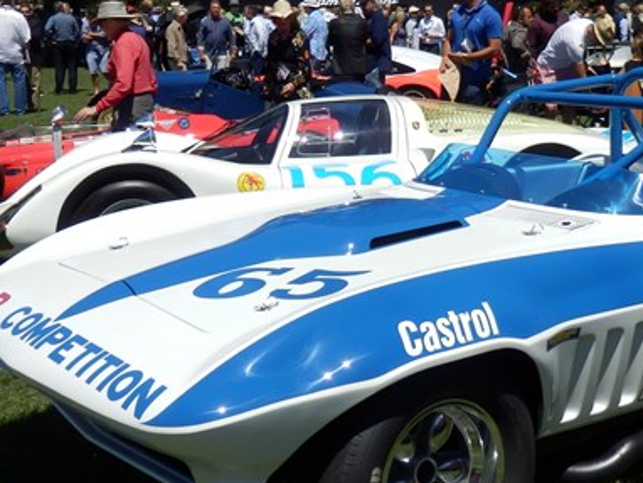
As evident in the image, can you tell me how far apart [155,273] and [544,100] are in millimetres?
1922

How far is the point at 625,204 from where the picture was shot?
12.5ft

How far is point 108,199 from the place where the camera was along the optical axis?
6.79 metres

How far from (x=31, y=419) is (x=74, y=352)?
153 cm

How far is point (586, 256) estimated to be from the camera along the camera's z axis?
3436 mm

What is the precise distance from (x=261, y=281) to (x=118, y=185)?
3530mm

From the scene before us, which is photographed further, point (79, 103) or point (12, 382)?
point (79, 103)

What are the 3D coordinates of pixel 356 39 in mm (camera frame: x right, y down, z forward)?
(342, -2017, 11023)

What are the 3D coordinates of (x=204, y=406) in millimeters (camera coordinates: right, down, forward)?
(-286, 404, 2835)

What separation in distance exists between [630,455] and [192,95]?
6402 millimetres

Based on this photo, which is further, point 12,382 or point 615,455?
point 12,382

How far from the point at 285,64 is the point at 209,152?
3.01 meters

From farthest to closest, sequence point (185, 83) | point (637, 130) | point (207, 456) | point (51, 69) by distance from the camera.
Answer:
point (51, 69) → point (185, 83) → point (637, 130) → point (207, 456)

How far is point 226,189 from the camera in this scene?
6712 mm

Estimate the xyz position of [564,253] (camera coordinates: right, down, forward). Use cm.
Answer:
(75, 4, 343)

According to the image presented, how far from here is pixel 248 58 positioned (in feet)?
37.8

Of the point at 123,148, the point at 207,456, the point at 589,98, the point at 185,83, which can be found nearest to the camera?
the point at 207,456

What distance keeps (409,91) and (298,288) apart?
1044 centimetres

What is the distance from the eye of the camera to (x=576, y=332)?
328cm

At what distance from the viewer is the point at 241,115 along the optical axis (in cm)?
871

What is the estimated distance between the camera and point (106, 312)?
3490 mm

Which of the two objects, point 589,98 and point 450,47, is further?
point 450,47

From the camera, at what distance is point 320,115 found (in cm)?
672
